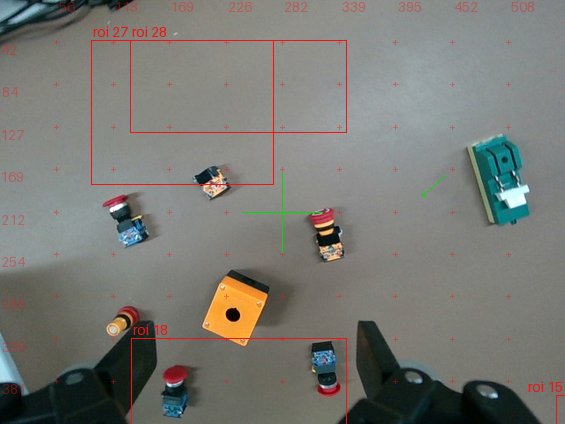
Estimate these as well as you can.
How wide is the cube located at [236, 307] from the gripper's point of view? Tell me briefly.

Looks like 72 mm.

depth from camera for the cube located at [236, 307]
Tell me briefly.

Approximately 497 mm.

